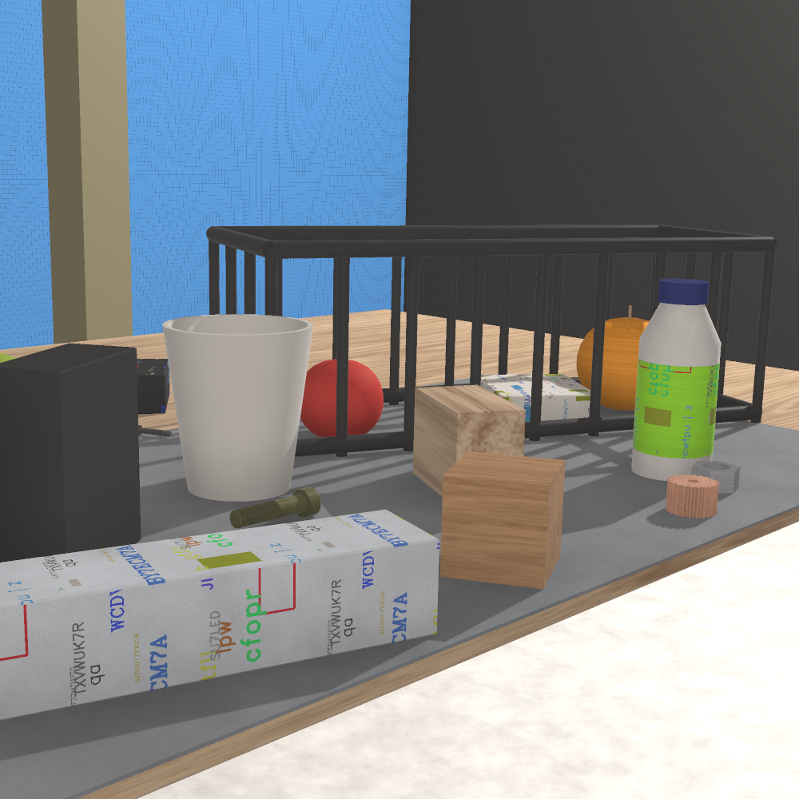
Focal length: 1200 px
> Please report the distance between the lens and the bolt at (153,431).
A: 82.8 centimeters
B: 38.0 centimeters
A
> Using depth, how far is the block at (462,428) from the gear at (692,496)?
A: 9.4 centimeters
B: 6.6 centimeters
C: 13.3 centimeters
D: 4.7 centimeters
C
> Give the depth of point (18,77) relative to the camera.
A: 3278.0 centimeters
B: 1490.4 centimeters
C: 677.6 centimeters
D: 308.1 centimeters
D
> What's the distance to the gear at (692,496) from the camera position?
A: 66.7 centimeters
B: 97.8 centimeters
A
> what is distance between the bottle at (676,383) and the bolt at (153,431)
A: 60.1 centimeters
B: 35.2 centimeters
B
> How far is point (159,396) to point (345,87)?
A: 319.1 centimeters
B: 196.1 centimeters
A
> Between point (72,696) and point (18,77), how far is it?
A: 804.5 centimeters
B: 486.4 centimeters
C: 294.0 centimeters
C
> Compared with point (345,87), is the block at (462,428) closer to the camera?
A: Yes
B: No
A
